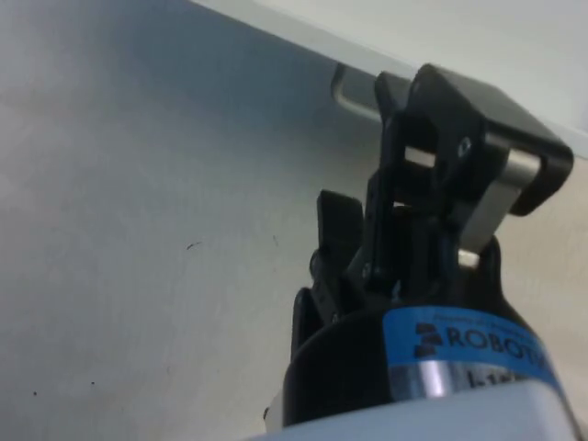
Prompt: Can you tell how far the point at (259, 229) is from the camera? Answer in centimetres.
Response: Approx. 53.9 cm.

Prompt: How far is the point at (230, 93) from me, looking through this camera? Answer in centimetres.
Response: Approx. 51.9 cm.

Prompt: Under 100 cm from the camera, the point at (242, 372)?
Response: Yes.

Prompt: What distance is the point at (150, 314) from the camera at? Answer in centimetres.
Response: Approx. 54.9 cm.

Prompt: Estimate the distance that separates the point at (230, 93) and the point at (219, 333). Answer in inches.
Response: Approx. 9.1 in.

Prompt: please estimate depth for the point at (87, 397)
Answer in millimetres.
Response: Approx. 561 mm.

